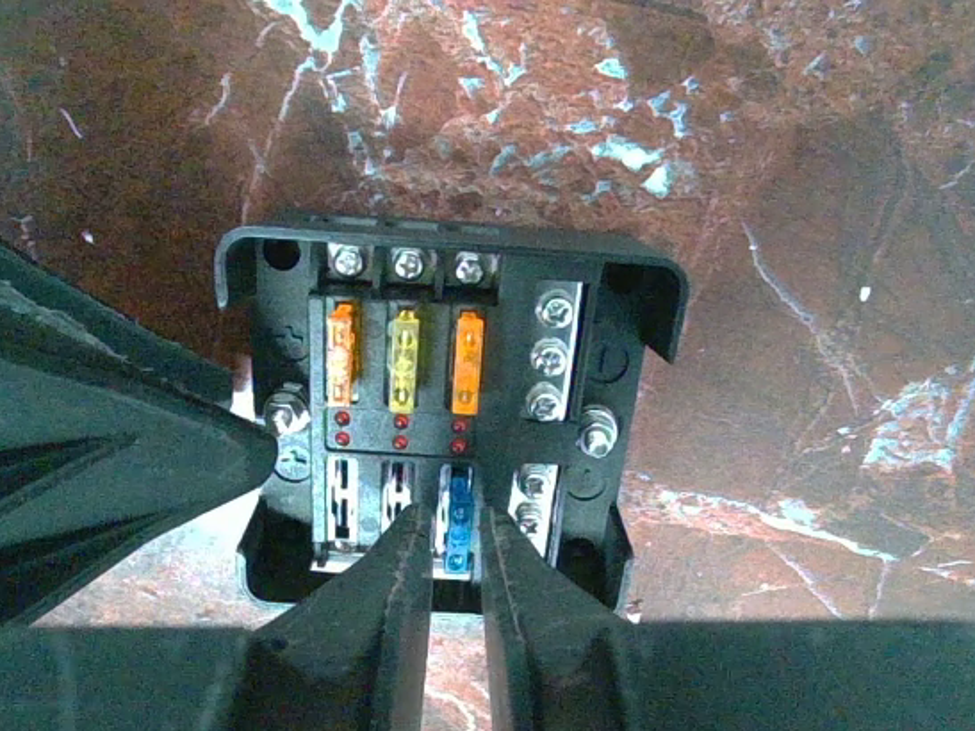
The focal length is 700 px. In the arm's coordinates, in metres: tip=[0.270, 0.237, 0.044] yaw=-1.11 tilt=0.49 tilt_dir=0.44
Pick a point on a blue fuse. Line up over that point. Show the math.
Blue fuse: at (457, 500)
Where the gripper would land: (435, 503)
Error right in the picture ≈ 0.005 m
Error up in the picture ≈ 0.001 m
Picture right, in the arm's axes = (cos(yaw), sin(yaw)) = (cos(-1.11), sin(-1.11)) = (0.445, -0.896)
Picture up, in the arm's axes = (-sin(yaw), cos(yaw)) = (0.896, 0.445)
Move = error right * picture right + error up * picture up = 0.005 * (0.445, -0.896) + 0.001 * (0.896, 0.445) = (0.003, -0.004) m
New position = tip + move = (0.270, 0.237) + (0.003, -0.004) = (0.273, 0.233) m
Distance to move = sqrt(0.003^2 + (-0.004)^2) = 0.005 m
Already lined up (within 0.02 m)? 0.005 < 0.02, so yes
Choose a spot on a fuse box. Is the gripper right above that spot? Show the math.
Fuse box: at (621, 302)
Where the gripper would land: (435, 503)
Error right in the picture ≈ 0.040 m
Error up in the picture ≈ 0.042 m
Picture right, in the arm's axes = (cos(yaw), sin(yaw)) = (cos(-1.11), sin(-1.11)) = (0.445, -0.896)
Picture up, in the arm's axes = (-sin(yaw), cos(yaw)) = (0.896, 0.445)
Move = error right * picture right + error up * picture up = 0.040 * (0.445, -0.896) + 0.042 * (0.896, 0.445) = (0.055, -0.017) m
New position = tip + move = (0.270, 0.237) + (0.055, -0.017) = (0.325, 0.220) m
Distance to move = sqrt(0.055^2 + (-0.017)^2) = 0.058 m
Lined up (within 0.02 m)? 0.058 >= 0.02, so no
